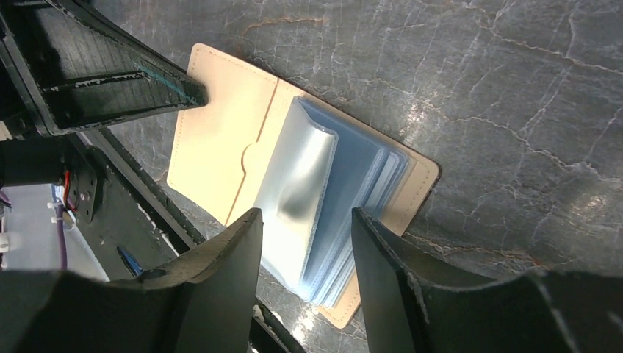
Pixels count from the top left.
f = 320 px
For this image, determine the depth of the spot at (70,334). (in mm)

Approx. 35 mm

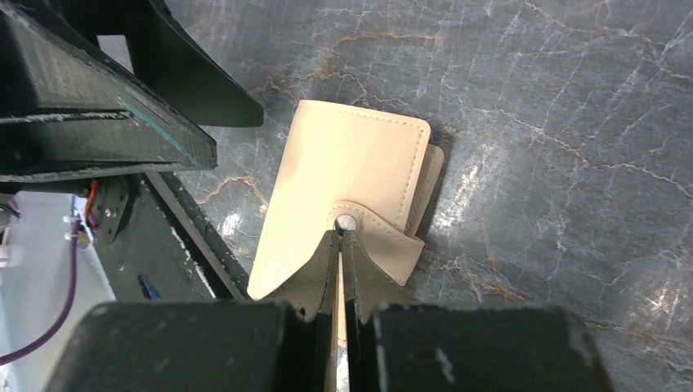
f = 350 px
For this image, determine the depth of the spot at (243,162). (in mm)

Approx. 239 mm

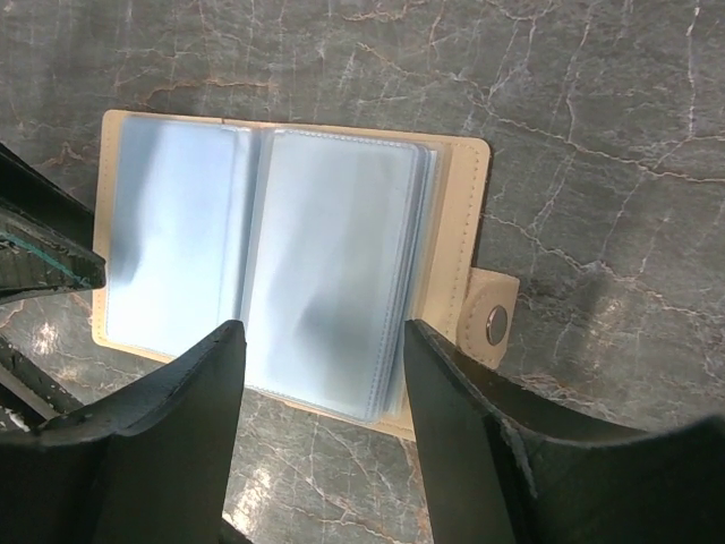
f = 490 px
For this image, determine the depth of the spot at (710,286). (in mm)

Approx. 142 mm

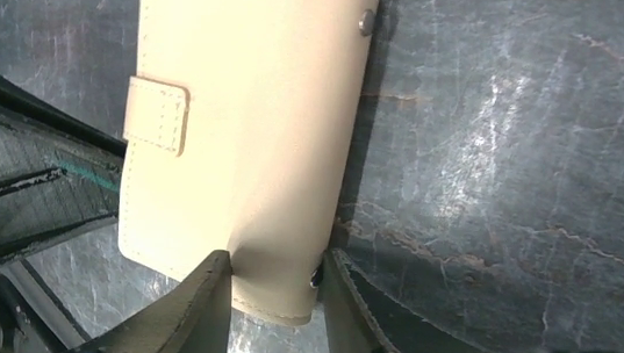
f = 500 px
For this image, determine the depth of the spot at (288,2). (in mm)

Approx. 135 mm

